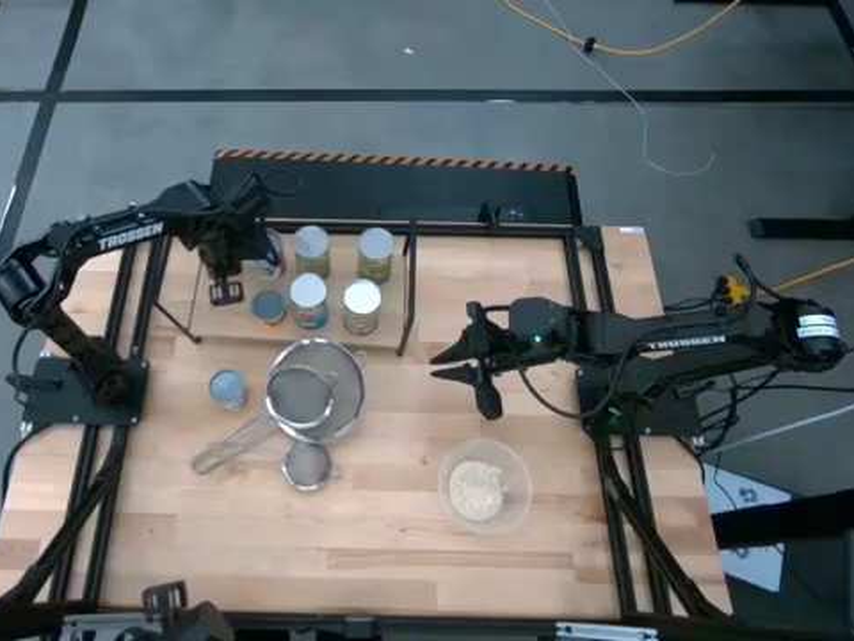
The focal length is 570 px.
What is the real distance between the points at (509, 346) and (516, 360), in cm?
2.3
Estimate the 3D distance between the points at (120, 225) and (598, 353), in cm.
66.3
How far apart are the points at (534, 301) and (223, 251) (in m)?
0.483
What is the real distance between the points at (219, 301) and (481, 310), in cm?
42.9
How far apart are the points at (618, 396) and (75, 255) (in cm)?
82.6
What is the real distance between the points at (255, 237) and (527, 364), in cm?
48.3
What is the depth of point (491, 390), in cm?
82.7
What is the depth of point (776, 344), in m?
0.696
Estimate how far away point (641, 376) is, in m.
0.893
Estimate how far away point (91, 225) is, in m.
0.715
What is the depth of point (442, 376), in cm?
90.1
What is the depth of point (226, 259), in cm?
94.1
